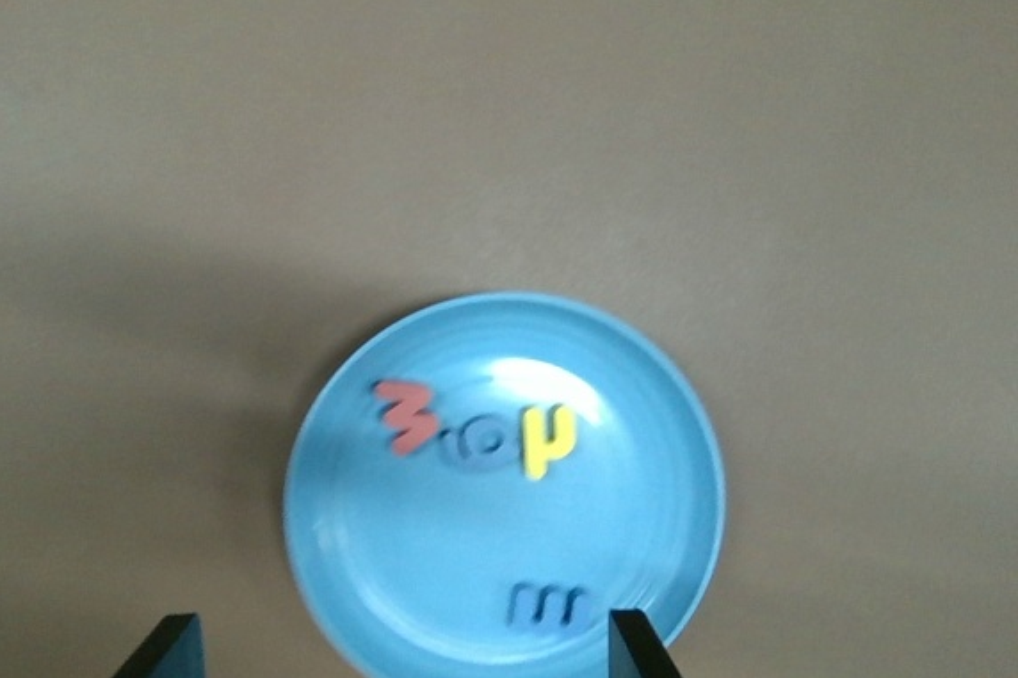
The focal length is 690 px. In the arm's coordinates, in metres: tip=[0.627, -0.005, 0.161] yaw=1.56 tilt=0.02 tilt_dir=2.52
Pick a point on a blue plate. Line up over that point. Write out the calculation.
Blue plate: at (412, 650)
Where the gripper would land: (422, 462)
Gap right in the image ≈ -0.006 m
Gap up in the image ≈ -0.088 m
Image right, in the arm's axes = (cos(yaw), sin(yaw)) = (cos(1.56), sin(1.56)) = (0.011, 1.000)
Image up, in the arm's axes = (-sin(yaw), cos(yaw)) = (-1.000, 0.011)
Move = gap right × image right + gap up × image up = -0.006 × (0.011, 1.000) + (-0.088) × (-1.000, 0.011) = (0.088, -0.007) m
Goal = tip + move = (0.627, -0.005) + (0.088, -0.007) = (0.715, -0.012) m
Distance to move = √(0.088² + (-0.007)²) = 0.088 m
Lined up before the move (within 0.02 m)? 0.088 ≥ 0.02, so no
